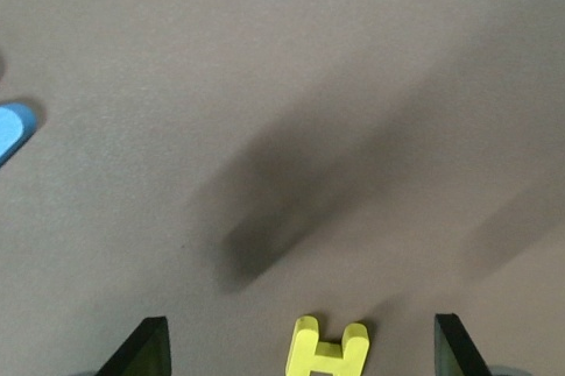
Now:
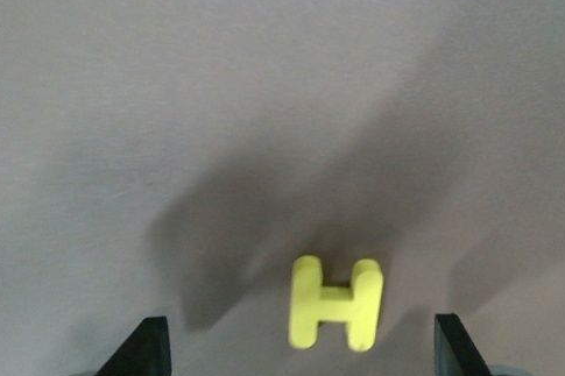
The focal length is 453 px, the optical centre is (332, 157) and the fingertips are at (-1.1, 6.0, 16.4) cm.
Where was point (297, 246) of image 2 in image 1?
[300, 302]
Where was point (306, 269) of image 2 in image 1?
[306, 329]
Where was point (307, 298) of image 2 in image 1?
[303, 353]
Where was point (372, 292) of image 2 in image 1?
[359, 352]
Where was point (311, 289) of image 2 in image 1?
[307, 346]
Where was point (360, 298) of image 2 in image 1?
[348, 356]
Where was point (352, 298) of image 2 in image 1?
[341, 355]
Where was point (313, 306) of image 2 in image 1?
[308, 360]
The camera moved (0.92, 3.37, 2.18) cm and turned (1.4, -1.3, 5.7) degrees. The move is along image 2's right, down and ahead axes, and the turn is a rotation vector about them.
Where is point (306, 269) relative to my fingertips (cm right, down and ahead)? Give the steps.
Match in image 1: (306, 329)
Lens distortion: small
With the camera's turn undone = (306, 329) rotated by (-1.4, 1.3, -5.7) degrees = (334, 343)
Parallax in y = 343 - 269 = 74 px
Pixels from centre = 343 - 157 = 186 px
Depth = (focal length * move down - pixels from centre * move ahead) / parallax = (453 * 3.37 - 186 * 2.18) / 74 = (1526.61 - 405.48) / 74 = 1121.13 / 74 = 15.2 cm
Right of the camera = (x - centre x) * depth / focal length = (306 - 332) * 15.2 / 453 = -0.9 cm
Down from the camera = (y - centre y) * depth / focal length = (269 - 157) * 15.2 / 453 = 3.8 cm
From the fingertips = (right, down, depth) - fingertips = (-0.9, 3.8, 15.2) - (-1.1, 6.0, 16.4) = (0.2, -2.2, -1.2) cm
Would the fingertips close on that exact spot? no
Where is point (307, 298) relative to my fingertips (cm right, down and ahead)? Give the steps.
Match in image 1: (303, 353)
Lens distortion: small
With the camera's turn undone = (303, 353) rotated by (-1.4, 1.3, -5.7) degrees = (333, 368)
Parallax in y = 368 - 298 = 70 px
Pixels from centre = 368 - 157 = 211 px
Depth = (focal length * move down - pixels from centre * move ahead) / parallax = (453 * 3.37 - 211 * 2.18) / 70 = (1526.61 - 459.98) / 70 = 1066.63 / 70 = 15.2 cm
Right of the camera = (x - centre x) * depth / focal length = (307 - 332) * 15.2 / 453 = -0.8 cm
Down from the camera = (y - centre y) * depth / focal length = (298 - 157) * 15.2 / 453 = 4.7 cm
From the fingertips = (right, down, depth) - fingertips = (-0.8, 4.7, 15.2) - (-1.1, 6.0, 16.4) = (0.3, -1.3, -1.2) cm
Would the fingertips close on that exact spot? maybe
